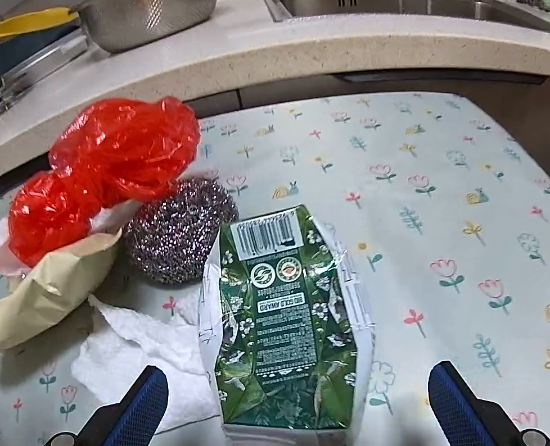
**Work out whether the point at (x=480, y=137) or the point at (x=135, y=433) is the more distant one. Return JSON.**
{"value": "point at (x=480, y=137)"}

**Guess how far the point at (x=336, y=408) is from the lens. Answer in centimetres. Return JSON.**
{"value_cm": 9.9}

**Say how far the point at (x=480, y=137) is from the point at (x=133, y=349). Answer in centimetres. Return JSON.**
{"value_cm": 31.5}

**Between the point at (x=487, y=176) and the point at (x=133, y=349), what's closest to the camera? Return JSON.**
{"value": "point at (x=133, y=349)"}

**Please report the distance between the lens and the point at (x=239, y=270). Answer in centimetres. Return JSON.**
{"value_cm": 17.0}

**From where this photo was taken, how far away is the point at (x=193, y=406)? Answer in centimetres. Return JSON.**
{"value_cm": 14.7}

